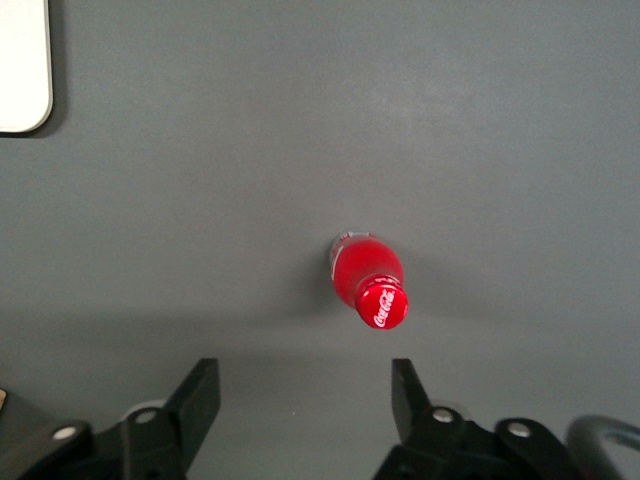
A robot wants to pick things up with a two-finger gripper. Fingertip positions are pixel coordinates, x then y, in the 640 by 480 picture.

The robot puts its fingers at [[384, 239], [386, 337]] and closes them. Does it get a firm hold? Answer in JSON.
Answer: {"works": true}

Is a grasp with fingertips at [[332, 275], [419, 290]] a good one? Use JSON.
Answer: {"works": true}

